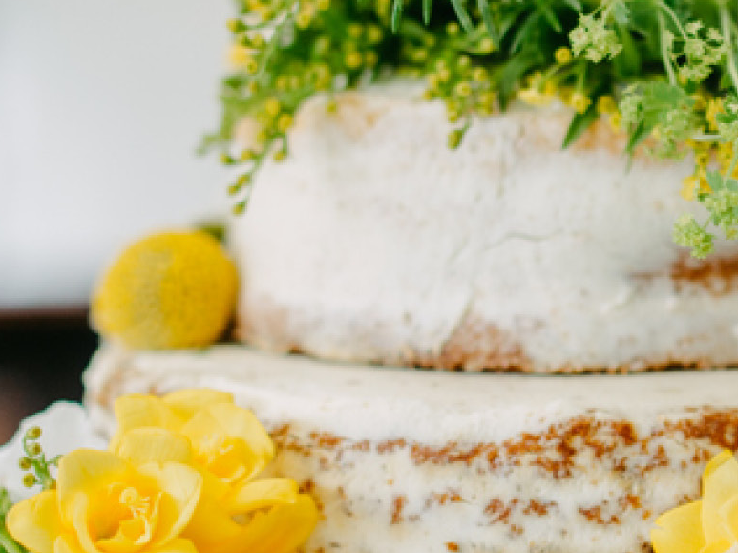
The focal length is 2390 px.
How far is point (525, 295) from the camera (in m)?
0.527
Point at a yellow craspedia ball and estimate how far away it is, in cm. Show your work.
Position in the image: (167, 293)
Opposite edges: (92, 319), (236, 269)
Size in pixels = sqrt((236 - 92)^2 + (319 - 269)^2) = 152 px
Physical size ≈ 3.6 cm
Depth = focal length * physical size / size in pixels = 2390 * 3.6 / 152 = 56.6 cm
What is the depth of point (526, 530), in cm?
50.2
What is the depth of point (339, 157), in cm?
54.2
